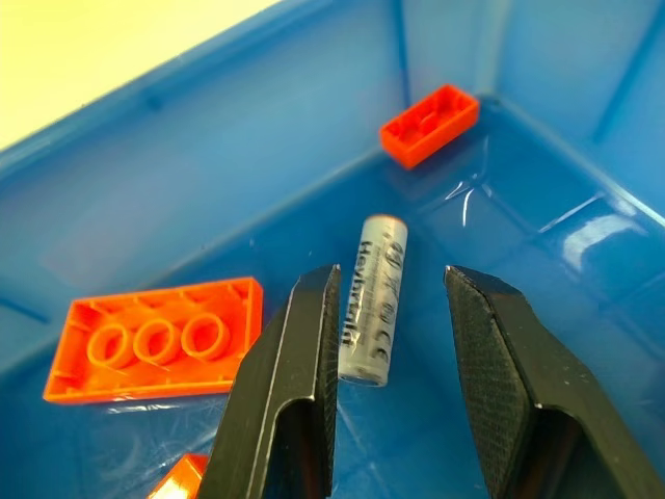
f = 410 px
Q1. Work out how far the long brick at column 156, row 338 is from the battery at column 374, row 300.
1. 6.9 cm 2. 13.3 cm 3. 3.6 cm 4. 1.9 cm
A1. 1. 6.9 cm

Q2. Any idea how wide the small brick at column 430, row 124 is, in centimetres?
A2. 1.9 cm

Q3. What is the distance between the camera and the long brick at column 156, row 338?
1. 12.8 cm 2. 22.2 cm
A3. 1. 12.8 cm

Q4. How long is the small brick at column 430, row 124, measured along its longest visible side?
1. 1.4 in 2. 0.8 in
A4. 1. 1.4 in

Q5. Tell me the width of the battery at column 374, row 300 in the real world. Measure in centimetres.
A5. 1.5 cm

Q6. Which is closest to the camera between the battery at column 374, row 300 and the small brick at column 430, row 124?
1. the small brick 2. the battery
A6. 2. the battery

